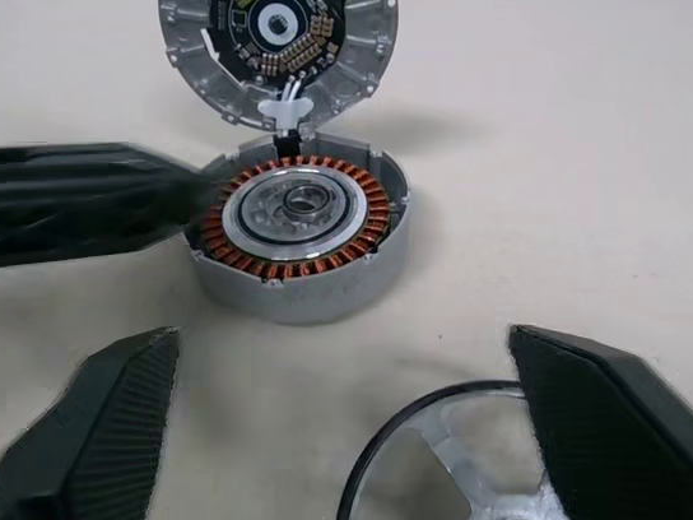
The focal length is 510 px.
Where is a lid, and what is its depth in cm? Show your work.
Location: (282, 55)
Edges: (168, 56), (390, 56)
Size in the image = 390 - 168 = 222 px
True size ~ 9.1 cm
Depth = focal length * true size / size in the image = 510 * 9.1 / 222 = 20.9 cm
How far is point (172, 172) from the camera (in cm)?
14.3
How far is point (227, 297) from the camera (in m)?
0.197
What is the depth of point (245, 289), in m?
0.186
